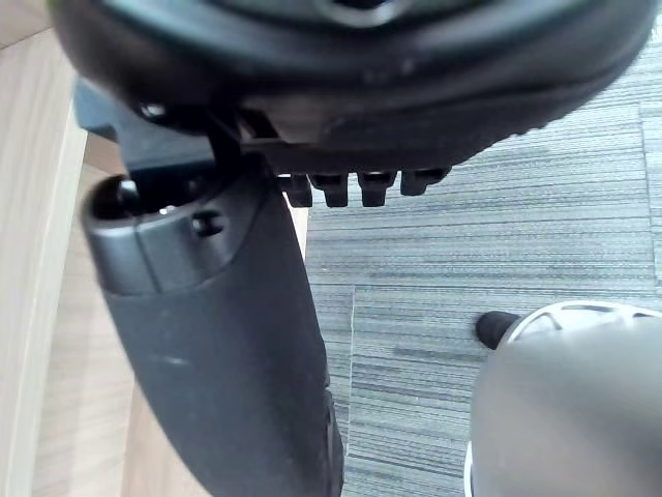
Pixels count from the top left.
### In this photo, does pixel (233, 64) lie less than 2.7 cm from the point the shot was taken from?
No

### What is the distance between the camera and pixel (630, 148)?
0.507 m

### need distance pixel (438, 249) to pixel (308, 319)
0.541 m

